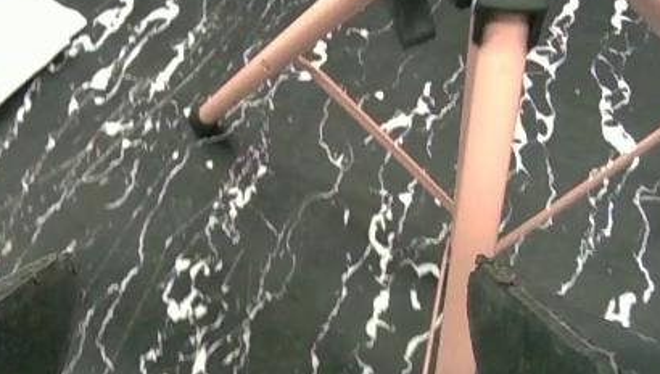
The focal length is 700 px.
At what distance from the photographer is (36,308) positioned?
0.126 metres

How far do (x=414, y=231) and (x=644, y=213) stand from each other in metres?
0.138

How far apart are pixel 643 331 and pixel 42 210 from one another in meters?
0.384

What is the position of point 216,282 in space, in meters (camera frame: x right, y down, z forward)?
(-0.071, 0.059, 0.431)

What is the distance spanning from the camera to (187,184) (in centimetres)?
46.9

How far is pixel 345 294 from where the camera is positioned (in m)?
0.419

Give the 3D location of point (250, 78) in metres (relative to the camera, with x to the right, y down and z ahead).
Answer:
(-0.042, -0.057, 0.365)

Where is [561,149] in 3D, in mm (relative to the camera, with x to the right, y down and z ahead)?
(147, -24, 452)

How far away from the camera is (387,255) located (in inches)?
16.88

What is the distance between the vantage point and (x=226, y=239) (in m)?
0.445

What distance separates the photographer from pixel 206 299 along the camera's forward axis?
1.400 feet

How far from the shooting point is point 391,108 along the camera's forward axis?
48.0cm

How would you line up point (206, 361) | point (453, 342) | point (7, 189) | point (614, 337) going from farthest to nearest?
point (7, 189), point (206, 361), point (453, 342), point (614, 337)

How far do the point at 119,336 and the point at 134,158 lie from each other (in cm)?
12.7

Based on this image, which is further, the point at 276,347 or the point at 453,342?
the point at 276,347

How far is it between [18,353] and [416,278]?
321mm

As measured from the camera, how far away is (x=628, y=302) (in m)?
0.400

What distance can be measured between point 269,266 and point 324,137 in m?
0.098

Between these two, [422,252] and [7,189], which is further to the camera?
[7,189]

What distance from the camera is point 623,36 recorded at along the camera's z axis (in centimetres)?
49.0

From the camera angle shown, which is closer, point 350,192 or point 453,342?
point 453,342

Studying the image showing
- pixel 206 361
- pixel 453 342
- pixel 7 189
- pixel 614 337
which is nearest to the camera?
pixel 614 337

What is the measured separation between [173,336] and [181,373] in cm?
2.4
